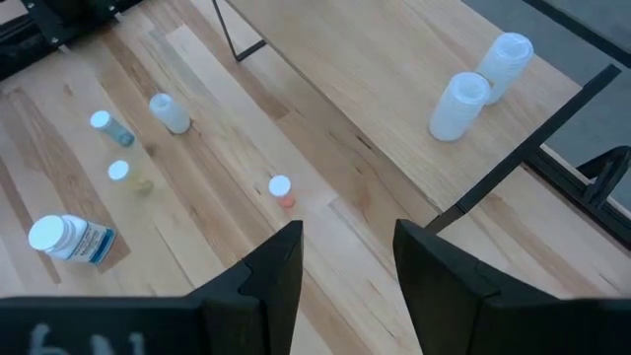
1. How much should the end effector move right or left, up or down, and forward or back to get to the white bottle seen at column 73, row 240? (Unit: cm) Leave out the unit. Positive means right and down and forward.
(-29.5, 14.0, 22.3)
